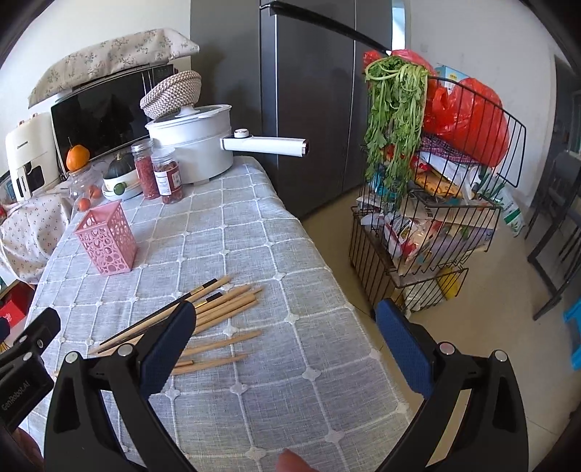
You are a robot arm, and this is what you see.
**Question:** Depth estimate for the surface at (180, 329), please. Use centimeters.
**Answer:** 9cm

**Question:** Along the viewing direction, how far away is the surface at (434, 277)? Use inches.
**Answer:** 16in

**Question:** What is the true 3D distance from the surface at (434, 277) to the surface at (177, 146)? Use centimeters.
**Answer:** 66cm

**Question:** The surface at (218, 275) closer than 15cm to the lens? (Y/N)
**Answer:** N

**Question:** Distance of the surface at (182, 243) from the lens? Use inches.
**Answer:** 14in

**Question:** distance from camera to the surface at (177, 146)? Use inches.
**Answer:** 17in

